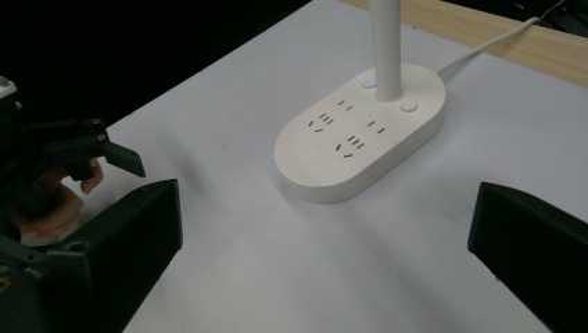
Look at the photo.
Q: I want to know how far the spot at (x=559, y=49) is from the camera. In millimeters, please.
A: It's 331 millimeters away.
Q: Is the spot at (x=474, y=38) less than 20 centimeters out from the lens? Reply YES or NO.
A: NO
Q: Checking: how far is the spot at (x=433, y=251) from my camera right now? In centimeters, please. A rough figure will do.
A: It's roughly 22 centimeters from the lens.
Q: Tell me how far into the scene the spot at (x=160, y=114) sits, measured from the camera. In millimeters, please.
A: Roughly 445 millimeters.
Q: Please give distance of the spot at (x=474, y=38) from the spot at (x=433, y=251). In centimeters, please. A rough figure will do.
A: I get 30 centimeters.
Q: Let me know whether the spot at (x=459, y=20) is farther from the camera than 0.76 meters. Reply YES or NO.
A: NO
